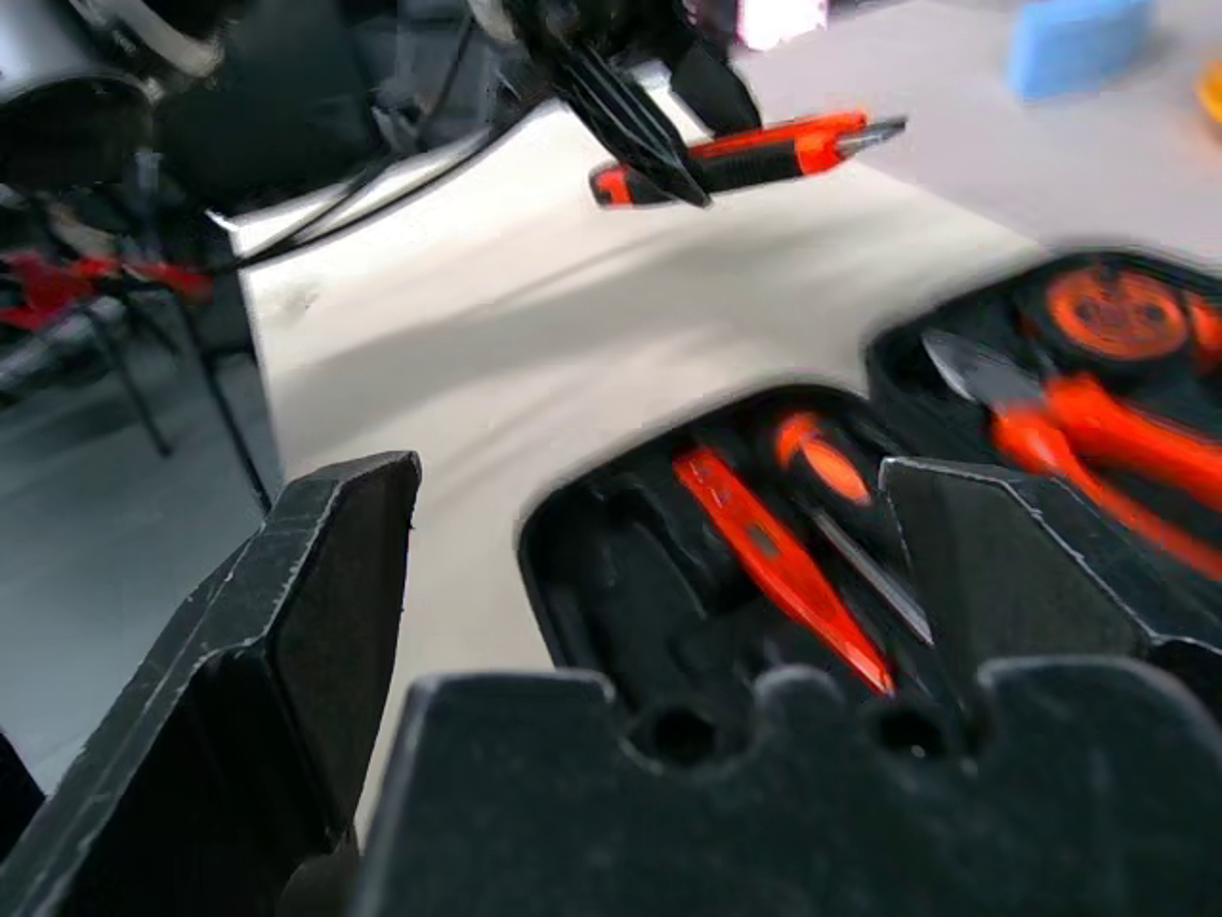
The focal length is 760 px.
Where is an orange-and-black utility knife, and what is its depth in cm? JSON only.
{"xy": [774, 558], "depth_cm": 23.2}
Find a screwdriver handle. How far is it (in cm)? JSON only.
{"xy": [799, 148], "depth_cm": 27.0}
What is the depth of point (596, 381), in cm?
36.0
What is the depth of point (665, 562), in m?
0.248
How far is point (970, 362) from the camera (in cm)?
26.6
